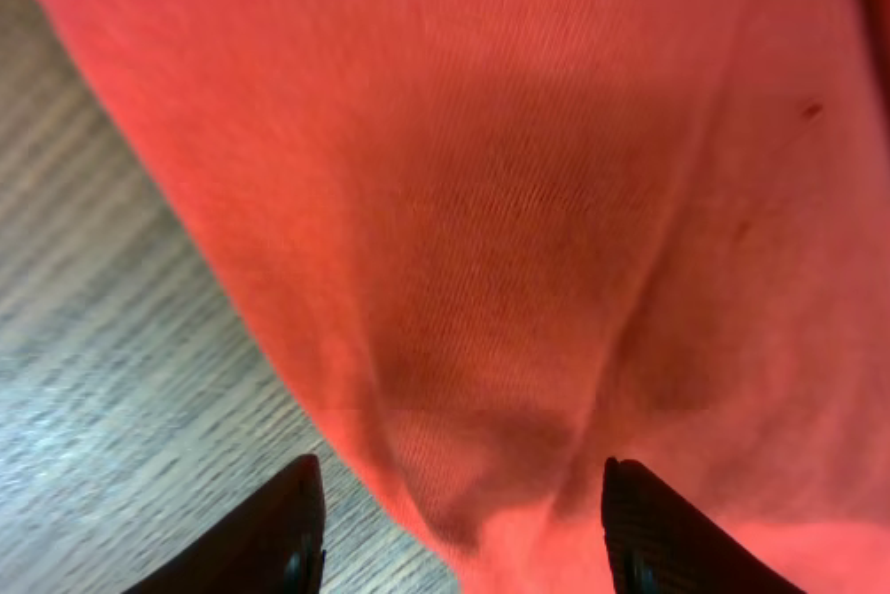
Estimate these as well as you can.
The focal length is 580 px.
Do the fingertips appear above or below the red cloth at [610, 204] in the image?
below
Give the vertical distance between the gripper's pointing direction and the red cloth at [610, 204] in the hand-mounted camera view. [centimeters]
up by 3.8
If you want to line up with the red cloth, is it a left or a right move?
right
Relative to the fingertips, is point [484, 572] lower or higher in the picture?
lower
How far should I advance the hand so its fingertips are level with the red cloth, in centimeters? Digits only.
3.2
